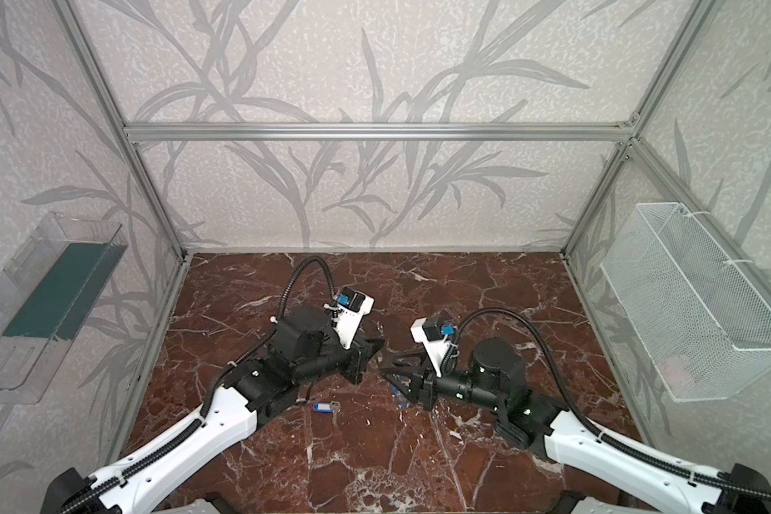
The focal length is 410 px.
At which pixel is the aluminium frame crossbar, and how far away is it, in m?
(601, 133), 0.973 m
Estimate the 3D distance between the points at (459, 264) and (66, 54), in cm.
104.6
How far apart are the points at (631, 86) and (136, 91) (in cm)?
110.2
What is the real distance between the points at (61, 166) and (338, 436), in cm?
77.8
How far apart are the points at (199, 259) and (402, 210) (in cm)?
62.3
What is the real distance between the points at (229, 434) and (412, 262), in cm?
82.7
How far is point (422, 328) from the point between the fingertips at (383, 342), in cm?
11.8
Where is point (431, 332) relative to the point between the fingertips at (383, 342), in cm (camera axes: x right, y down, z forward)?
6.9, -3.1, -10.6
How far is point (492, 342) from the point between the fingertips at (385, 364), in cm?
20.0
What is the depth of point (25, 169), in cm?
71.2
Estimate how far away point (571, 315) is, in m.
1.100
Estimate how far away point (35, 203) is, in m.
0.732
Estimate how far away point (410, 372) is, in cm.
66.0
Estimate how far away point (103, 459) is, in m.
0.899
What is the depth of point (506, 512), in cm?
78.8
